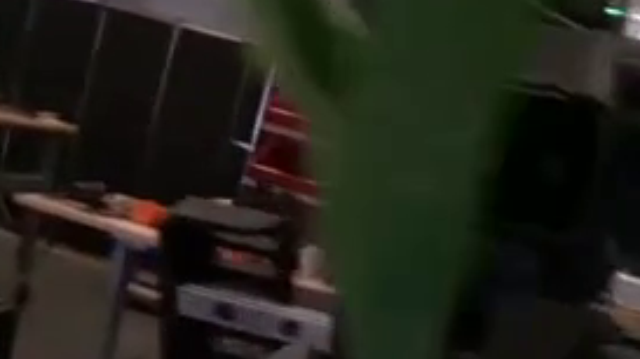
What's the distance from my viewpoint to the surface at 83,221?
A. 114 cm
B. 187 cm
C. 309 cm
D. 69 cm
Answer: C.
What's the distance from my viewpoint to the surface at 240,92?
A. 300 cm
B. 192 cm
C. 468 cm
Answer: C.
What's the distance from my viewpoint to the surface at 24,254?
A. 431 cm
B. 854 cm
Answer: A.
